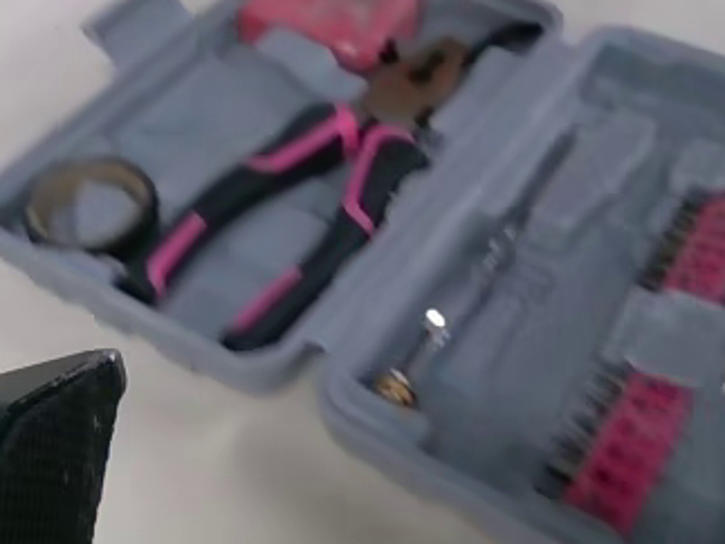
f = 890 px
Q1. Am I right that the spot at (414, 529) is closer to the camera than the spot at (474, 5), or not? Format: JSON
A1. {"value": true}

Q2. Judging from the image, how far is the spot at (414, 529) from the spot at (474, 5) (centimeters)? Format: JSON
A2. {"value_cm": 21.9}

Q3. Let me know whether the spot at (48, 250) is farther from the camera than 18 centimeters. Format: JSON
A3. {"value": true}

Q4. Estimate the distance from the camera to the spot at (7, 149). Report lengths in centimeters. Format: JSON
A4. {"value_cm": 31.8}

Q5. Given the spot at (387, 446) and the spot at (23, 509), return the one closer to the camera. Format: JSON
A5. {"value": "spot at (23, 509)"}

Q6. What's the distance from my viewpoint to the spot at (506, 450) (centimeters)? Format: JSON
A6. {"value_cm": 23.0}

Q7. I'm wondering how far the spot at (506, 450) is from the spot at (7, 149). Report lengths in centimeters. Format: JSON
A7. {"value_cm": 20.9}

